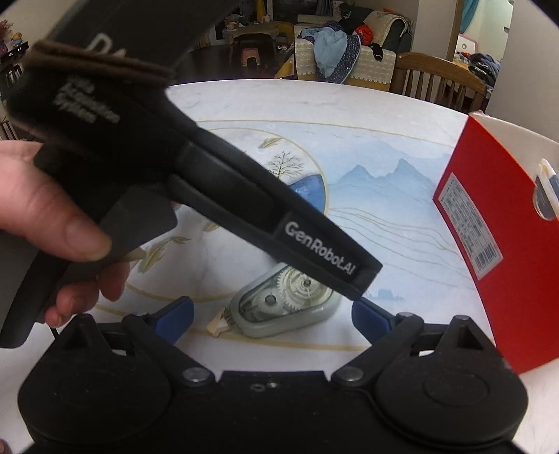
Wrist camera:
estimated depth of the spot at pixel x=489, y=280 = 6.5 inches
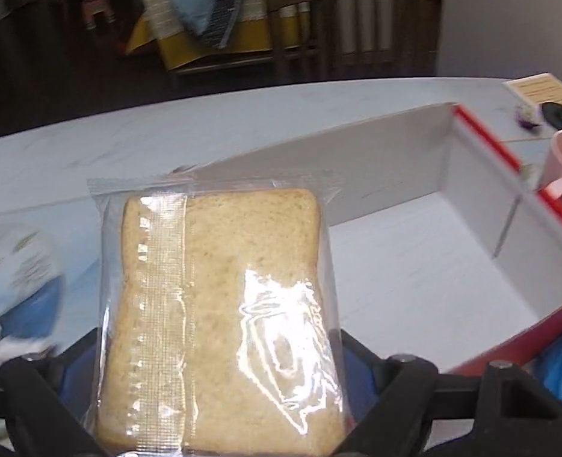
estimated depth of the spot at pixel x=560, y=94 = 23.2 inches
